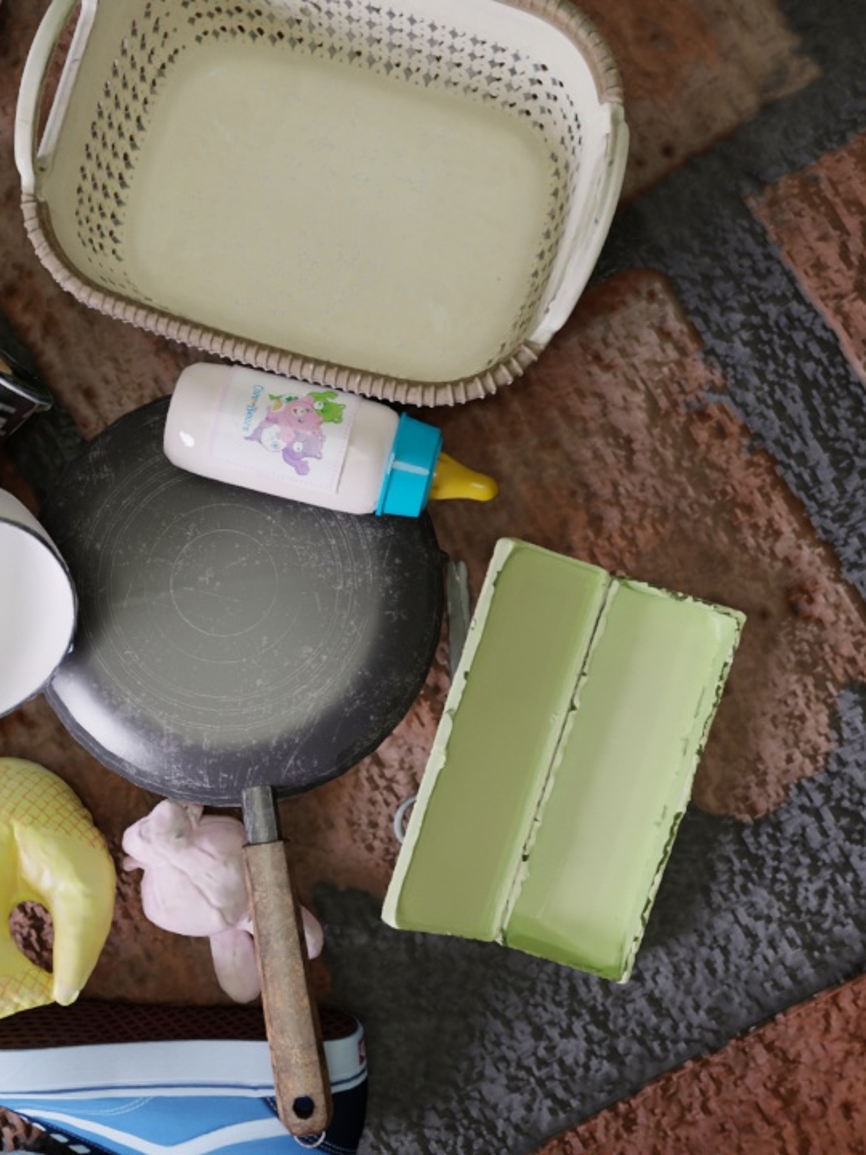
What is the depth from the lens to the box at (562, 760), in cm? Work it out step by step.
Edge pixels: (621, 577), (506, 946)
Real size across the view ≈ 18.1 cm
Size in the image = √((621 − 506)² + (946 − 577)²) = 387 px
Focal length ≈ 1470 px
Depth = focal length × real size ÷ size in the image = 1470 × 18.1 ÷ 387 = 68.8 cm
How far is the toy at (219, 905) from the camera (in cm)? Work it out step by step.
Edge pixels: (125, 830), (259, 999)
Real size across the view ≈ 10.6 cm
Size in the image = √((259 − 125)² + (999 − 830)²) = 216 px
Depth = focal length × real size ÷ size in the image = 1470 × 10.6 ÷ 216 = 72.1 cm
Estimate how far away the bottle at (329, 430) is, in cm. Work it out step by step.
Edge pixels: (167, 407), (496, 491)
Real size across the view ≈ 14.8 cm
Size in the image = √((496 − 167)² + (491 − 407)²) = 340 px
Depth = focal length × real size ÷ size in the image = 1470 × 14.8 ÷ 340 = 64.0 cm
